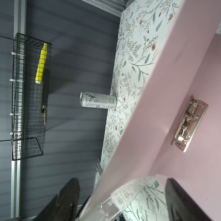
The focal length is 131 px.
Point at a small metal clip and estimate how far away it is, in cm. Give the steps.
Pixel: (188, 123)
Opposite edges: (177, 146), (200, 100)
Apparent span = sqrt((200 - 177)^2 + (146 - 100)^2) = 51 px
True span: about 9.7 cm
Depth = focal length * true span / apparent span = 131 * 9.7 / 51 = 24.9 cm
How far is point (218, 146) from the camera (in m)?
0.20
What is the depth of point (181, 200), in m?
0.07
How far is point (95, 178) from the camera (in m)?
0.77
